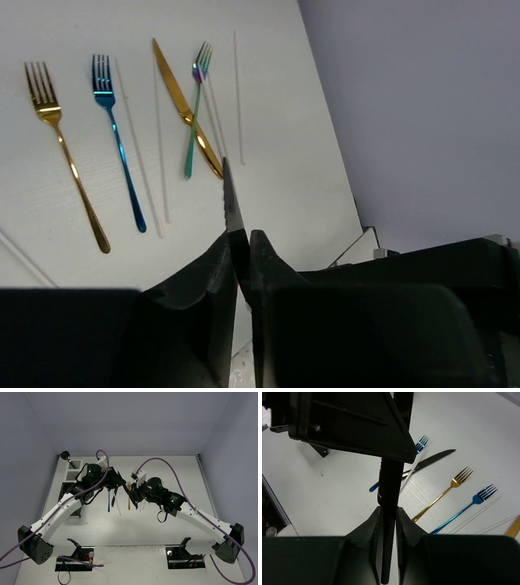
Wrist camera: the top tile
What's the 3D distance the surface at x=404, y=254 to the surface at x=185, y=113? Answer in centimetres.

I'd say 36.8 centimetres.

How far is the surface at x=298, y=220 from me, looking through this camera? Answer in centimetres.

The camera is 60.0 centimetres from the surface at x=298, y=220.

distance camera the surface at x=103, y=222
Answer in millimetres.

The camera is 362 millimetres from the surface at x=103, y=222.

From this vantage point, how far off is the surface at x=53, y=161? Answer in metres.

The camera is 0.333 metres from the surface at x=53, y=161.

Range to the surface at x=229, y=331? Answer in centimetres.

It's about 10.5 centimetres away.

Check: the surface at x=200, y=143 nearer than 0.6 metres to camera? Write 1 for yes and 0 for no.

1

